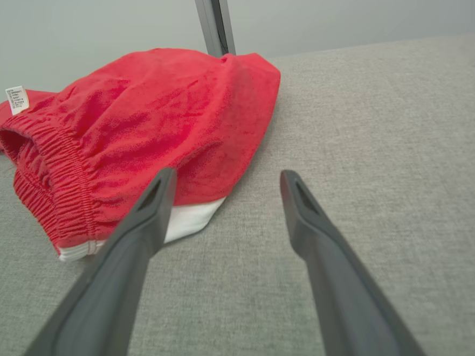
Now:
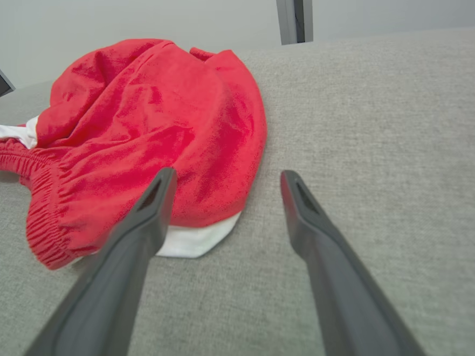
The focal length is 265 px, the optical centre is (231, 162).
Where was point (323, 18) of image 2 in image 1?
[243, 43]
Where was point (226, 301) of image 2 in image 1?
hidden
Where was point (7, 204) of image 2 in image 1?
out of view
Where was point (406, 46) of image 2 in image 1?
[284, 64]
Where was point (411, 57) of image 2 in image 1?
[283, 73]
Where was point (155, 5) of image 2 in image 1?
[93, 34]
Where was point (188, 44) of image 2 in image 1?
hidden
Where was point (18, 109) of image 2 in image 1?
out of view
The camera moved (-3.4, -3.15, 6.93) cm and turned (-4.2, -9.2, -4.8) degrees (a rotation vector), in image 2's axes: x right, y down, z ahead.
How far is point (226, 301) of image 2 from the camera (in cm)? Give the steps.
Same point in image 1: hidden, so can't triangulate
Depth by eye ≈ 11.2 cm
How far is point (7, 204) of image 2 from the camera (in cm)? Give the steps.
Same point in image 1: out of view, so can't triangulate
Depth by eye ≈ 20.3 cm
